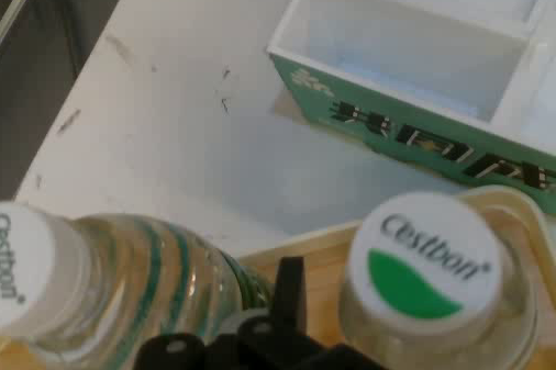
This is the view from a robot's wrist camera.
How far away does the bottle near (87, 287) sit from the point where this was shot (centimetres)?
17 cm.
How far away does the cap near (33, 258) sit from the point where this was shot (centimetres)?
16 cm.
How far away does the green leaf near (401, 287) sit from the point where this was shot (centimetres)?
14 cm.
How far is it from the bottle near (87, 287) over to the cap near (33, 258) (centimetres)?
I'd say 2 cm.
